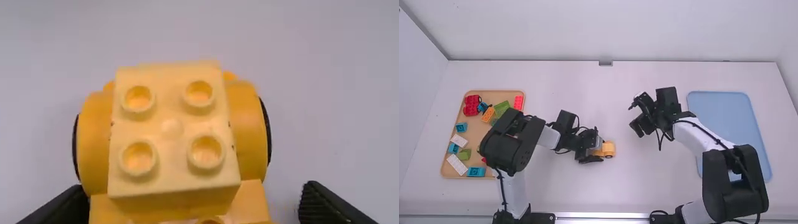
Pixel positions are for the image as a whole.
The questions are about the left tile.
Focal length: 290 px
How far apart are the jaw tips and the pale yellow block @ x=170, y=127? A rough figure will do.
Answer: 3 centimeters, roughly.
